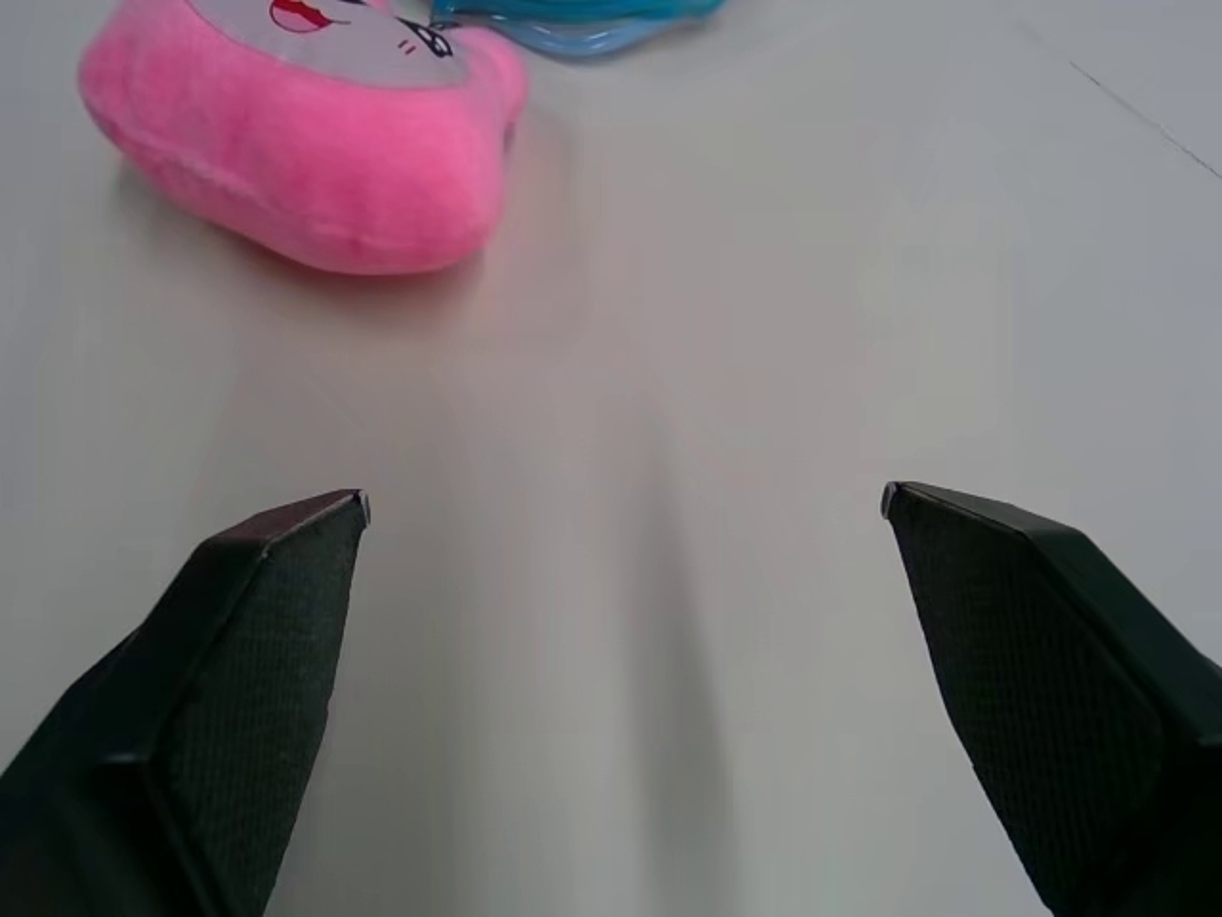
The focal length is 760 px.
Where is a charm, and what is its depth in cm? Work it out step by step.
Location: (306, 134)
Opposite edges: (80, 75), (503, 168)
Size in pixels = sqrt((503 - 80)^2 + (168 - 75)^2) = 433 px
Real size ≈ 9.6 cm
Distance from the camera = focal length * real size / size in pixels = 760 * 9.6 / 433 = 16.8 cm
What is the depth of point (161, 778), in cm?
5.4
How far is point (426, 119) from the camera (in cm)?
16.4
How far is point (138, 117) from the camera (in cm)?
16.6
